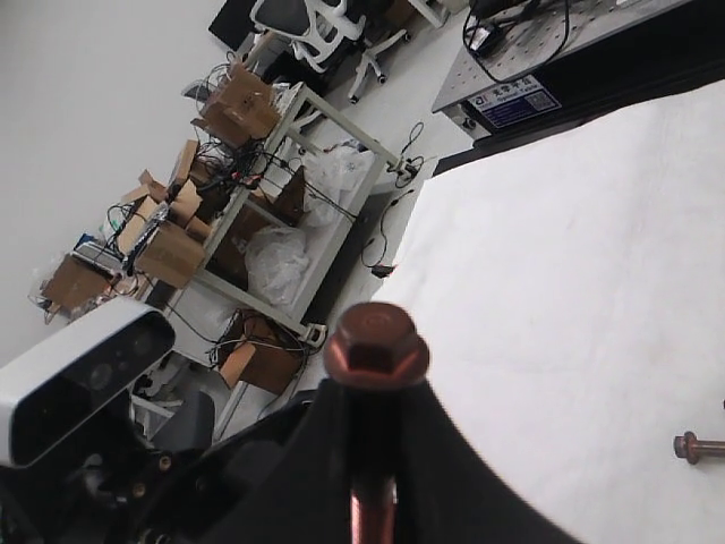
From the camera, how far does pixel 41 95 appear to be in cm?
351.0

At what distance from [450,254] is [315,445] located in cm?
62.4

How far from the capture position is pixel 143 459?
179 millimetres

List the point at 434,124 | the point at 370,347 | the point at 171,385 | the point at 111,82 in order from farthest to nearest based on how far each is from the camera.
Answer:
the point at 111,82
the point at 171,385
the point at 434,124
the point at 370,347

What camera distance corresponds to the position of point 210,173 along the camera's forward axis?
8.936 feet

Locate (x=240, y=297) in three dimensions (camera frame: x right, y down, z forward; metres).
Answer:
(-0.580, 0.225, 2.527)

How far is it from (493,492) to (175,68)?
4.261 metres

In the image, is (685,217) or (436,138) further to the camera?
(436,138)

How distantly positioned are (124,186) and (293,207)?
135.9 centimetres

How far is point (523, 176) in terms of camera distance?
0.668 metres

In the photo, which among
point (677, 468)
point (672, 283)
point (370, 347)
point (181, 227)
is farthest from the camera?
point (181, 227)

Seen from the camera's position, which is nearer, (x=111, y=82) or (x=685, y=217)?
(x=685, y=217)

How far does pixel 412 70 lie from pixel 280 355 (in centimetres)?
193.2

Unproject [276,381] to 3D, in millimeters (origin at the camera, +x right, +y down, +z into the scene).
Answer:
(-428, 623, 2607)

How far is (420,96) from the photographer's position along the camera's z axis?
3.131 metres

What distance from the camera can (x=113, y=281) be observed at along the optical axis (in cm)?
315.9

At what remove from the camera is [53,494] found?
17.1cm

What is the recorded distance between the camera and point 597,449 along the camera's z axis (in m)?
0.412

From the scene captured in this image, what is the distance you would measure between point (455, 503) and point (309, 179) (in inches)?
121.68

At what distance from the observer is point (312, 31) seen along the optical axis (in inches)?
136.40

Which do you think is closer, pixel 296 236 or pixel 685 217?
pixel 685 217

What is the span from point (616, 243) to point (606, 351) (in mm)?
105

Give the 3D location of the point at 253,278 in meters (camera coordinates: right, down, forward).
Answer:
(-0.605, 0.159, 2.922)
